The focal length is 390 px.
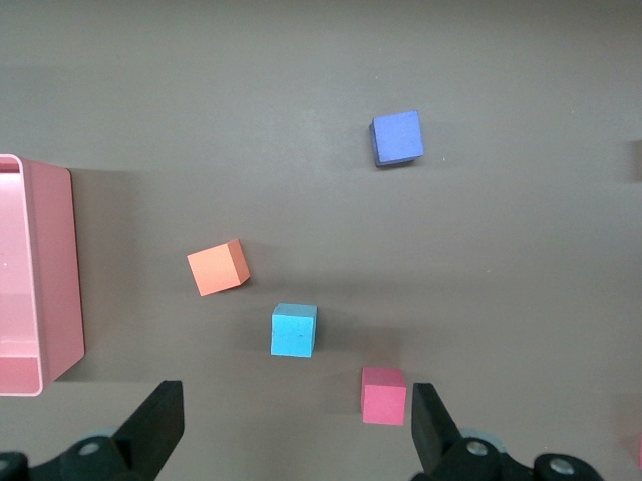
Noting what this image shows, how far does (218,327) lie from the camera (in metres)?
0.61

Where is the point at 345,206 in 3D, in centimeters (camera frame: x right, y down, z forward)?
(3.2, -5.6, 57.8)

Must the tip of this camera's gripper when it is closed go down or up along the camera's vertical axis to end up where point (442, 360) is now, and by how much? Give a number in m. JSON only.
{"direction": "down", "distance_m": 0.118}

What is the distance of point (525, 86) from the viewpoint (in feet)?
1.79

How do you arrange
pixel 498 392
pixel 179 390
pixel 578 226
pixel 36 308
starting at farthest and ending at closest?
1. pixel 498 392
2. pixel 578 226
3. pixel 36 308
4. pixel 179 390

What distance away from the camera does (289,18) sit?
1.791 feet

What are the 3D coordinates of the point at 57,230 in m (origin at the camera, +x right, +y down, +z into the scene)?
(-0.383, -0.020, 0.554)

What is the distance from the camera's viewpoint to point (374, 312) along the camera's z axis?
0.60 meters

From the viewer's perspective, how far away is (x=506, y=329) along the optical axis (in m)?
0.59

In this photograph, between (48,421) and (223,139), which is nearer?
(223,139)

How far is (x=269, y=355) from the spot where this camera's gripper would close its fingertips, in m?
0.47

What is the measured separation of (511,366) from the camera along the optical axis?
600 millimetres

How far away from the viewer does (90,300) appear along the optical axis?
613 millimetres

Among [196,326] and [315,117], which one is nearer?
[315,117]

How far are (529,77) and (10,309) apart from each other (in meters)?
0.86

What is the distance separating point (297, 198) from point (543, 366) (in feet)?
1.51

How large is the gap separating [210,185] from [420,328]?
386 mm

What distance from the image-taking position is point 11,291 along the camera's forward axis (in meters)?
0.61

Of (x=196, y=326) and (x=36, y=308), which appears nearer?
(x=36, y=308)

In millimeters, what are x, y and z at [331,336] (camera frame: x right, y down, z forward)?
(12, 142, 605)

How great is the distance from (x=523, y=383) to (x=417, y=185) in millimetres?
351

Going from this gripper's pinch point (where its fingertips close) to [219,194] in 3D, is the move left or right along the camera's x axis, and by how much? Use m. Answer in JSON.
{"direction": "left", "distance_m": 0.147}

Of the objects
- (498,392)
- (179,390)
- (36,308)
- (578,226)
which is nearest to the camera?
(179,390)

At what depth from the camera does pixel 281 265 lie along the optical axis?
0.59 m

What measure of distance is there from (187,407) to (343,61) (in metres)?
0.59

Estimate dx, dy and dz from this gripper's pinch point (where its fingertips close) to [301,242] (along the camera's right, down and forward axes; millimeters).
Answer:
(-24, -67, 423)
